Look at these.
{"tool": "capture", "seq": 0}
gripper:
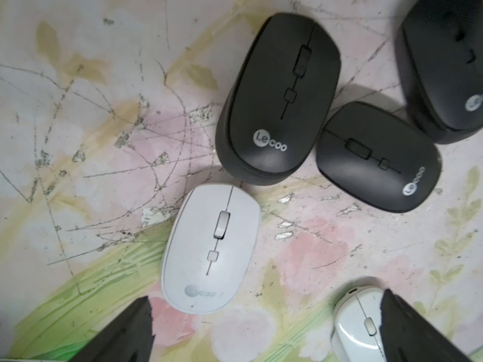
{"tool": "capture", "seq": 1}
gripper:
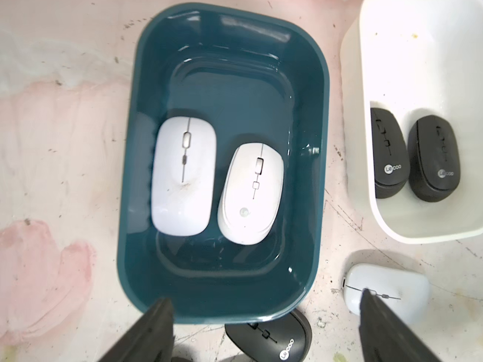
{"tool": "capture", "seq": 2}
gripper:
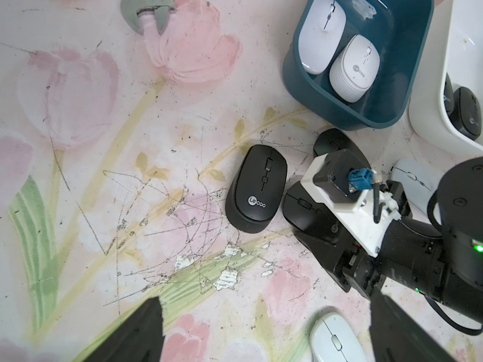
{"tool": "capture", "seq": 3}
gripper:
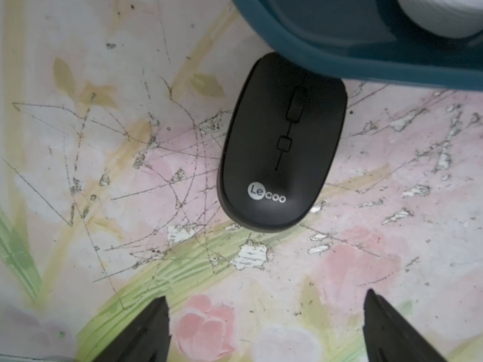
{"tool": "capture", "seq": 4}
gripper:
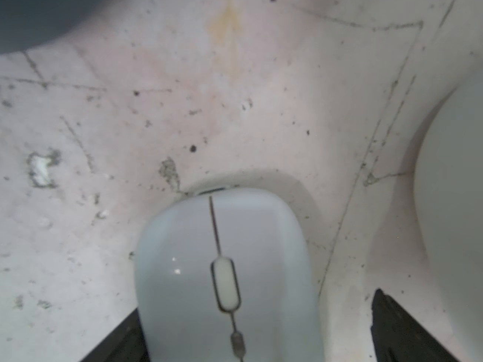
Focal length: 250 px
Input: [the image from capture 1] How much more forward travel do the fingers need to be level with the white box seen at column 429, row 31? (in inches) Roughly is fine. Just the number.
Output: 11
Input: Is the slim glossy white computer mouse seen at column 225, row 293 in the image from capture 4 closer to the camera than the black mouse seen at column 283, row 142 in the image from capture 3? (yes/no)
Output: yes
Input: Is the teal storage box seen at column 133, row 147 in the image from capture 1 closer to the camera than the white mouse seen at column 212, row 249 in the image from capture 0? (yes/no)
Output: no
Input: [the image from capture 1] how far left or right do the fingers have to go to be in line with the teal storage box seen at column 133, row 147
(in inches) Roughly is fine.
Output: left 4
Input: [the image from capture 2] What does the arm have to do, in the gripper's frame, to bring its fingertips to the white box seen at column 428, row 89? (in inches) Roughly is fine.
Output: right 9, then up 1, then forward 12
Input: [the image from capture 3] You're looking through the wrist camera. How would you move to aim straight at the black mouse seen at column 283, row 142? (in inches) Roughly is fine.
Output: right 0, then up 2
